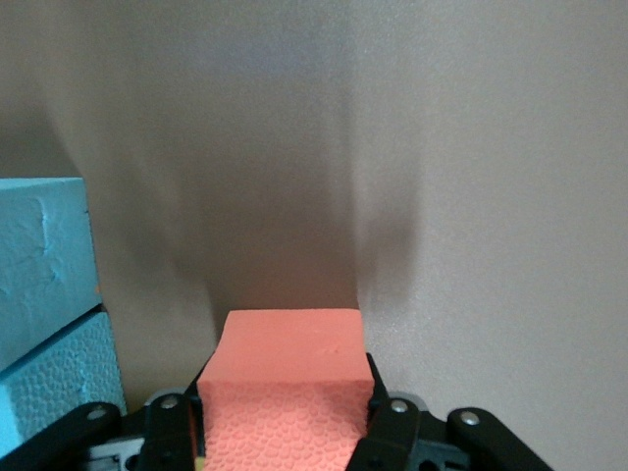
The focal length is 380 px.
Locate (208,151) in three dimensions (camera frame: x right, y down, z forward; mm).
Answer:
(-46, -37, 160)

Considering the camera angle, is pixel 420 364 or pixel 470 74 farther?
pixel 420 364

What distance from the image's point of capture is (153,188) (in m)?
0.164

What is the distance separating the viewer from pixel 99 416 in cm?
10.7

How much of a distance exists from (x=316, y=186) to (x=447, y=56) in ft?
0.240

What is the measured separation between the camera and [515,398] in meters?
0.182

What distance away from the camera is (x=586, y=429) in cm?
18.4

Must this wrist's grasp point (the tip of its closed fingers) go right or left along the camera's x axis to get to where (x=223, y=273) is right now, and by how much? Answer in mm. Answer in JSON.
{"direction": "left", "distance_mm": 32}

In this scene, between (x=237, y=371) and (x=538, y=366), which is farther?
(x=538, y=366)

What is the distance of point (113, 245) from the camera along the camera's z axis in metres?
0.171

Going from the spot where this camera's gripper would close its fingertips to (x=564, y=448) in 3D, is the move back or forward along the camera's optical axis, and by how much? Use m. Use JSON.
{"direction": "forward", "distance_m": 0.023}

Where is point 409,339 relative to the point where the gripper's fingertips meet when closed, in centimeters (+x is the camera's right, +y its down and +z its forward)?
(5.3, -1.6, 1.2)

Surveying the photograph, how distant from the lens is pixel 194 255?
170 mm

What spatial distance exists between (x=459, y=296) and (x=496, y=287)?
1.6 centimetres

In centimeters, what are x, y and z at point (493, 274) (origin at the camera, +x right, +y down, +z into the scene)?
(7.8, 1.5, 16.8)

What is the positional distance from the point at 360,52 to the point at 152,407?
14.6 cm

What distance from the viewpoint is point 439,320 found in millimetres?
174

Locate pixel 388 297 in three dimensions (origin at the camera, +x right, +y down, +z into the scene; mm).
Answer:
(32, 26, 172)

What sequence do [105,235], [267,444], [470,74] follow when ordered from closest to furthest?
1. [267,444]
2. [470,74]
3. [105,235]

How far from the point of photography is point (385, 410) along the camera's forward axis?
113 millimetres

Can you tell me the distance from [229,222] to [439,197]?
0.298 ft

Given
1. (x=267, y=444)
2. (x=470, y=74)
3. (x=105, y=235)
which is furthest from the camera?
(x=105, y=235)

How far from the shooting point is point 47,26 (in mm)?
151

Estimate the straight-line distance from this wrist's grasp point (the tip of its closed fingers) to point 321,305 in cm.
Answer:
3.6

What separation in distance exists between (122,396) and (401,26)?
0.211 m

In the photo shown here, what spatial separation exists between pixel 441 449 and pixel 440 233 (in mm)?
88
